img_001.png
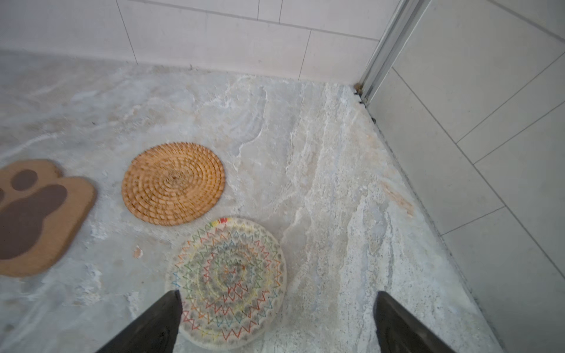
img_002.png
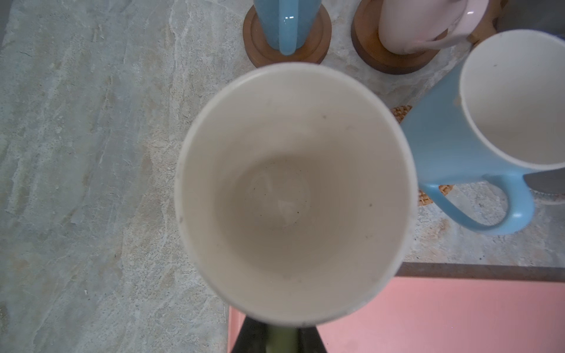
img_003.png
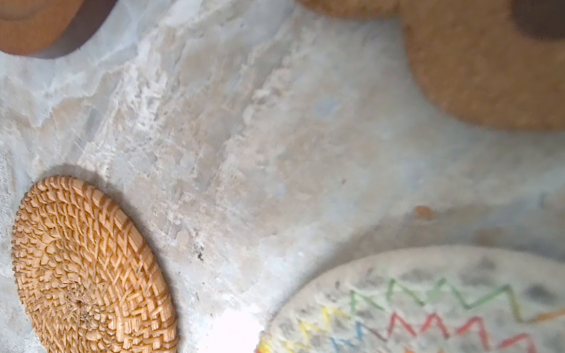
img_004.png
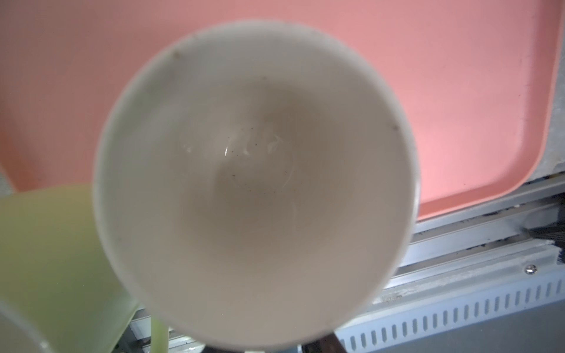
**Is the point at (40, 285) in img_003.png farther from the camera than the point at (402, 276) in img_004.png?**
No.

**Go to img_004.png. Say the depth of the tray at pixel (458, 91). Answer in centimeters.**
15.0 cm.

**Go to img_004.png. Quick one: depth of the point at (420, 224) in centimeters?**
18.1 cm.

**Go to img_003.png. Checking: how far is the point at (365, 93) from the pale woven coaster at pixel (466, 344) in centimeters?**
5.7 cm.

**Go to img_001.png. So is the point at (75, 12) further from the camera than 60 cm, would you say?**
No.

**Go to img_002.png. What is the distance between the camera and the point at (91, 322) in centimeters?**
21.7 cm.

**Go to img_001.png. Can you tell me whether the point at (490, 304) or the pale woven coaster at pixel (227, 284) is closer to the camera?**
The pale woven coaster at pixel (227, 284).

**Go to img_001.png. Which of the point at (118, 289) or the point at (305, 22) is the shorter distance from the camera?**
The point at (118, 289).

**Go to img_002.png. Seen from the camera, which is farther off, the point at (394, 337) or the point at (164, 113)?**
The point at (164, 113).

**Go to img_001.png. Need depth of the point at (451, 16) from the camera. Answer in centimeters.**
28.7 cm.

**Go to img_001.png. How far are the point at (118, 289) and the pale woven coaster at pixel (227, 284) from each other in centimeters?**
8.9 cm.

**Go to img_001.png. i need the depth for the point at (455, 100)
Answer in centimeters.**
28.2 cm.

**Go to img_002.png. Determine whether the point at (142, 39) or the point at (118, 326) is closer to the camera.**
The point at (118, 326).

